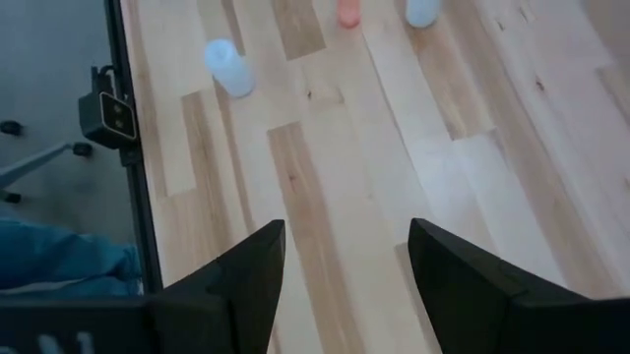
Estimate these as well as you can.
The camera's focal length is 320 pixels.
The distance from the camera to the small vial at 226,64 comes out to 12 in.
In this image, the small vial at 226,64 sits on the gripper's left.
In the tool frame, the up-or-down offset from the tool line to the small vial at 226,64 is 2 in up.
